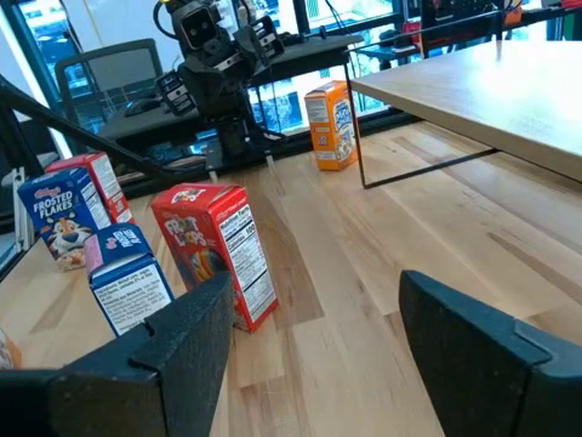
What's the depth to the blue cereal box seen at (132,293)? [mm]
237 mm

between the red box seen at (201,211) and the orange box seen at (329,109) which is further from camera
the orange box

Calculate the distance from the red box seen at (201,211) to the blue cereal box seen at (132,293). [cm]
7.9 cm

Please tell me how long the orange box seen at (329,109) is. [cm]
12.8 cm

